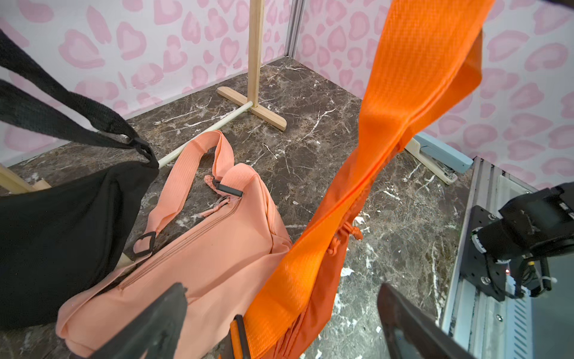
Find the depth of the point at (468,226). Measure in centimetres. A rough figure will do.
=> The depth is 45 centimetres.
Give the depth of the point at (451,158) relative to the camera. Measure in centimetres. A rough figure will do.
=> I'd estimate 50 centimetres.
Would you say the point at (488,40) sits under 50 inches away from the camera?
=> yes
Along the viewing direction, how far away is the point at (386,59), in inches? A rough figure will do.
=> The depth is 4 inches.
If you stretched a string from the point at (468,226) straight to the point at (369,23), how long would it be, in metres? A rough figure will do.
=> 0.60 metres or so.
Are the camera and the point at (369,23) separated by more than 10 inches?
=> yes
